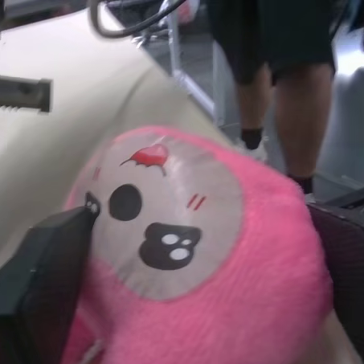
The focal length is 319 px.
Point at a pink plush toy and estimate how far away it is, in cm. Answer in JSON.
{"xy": [211, 264], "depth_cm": 7.1}
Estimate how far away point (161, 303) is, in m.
0.07
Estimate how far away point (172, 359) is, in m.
0.07
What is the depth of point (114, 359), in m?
0.07
